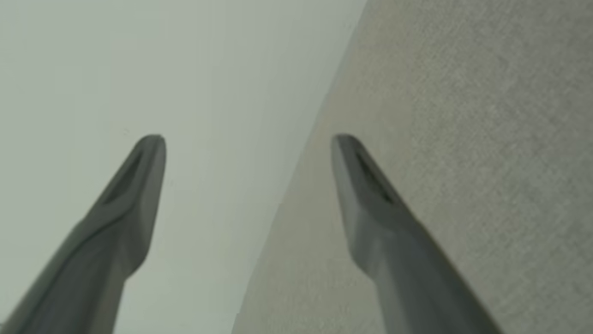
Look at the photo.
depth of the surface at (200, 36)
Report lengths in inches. approx. 24.1 in
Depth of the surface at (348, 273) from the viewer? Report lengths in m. approx. 0.322 m
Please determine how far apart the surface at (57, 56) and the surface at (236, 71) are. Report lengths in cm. approx. 28.6 cm
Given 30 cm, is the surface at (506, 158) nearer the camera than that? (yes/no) yes
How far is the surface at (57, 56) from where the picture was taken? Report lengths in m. approx. 0.609 m
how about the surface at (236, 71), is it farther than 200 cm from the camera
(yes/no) no
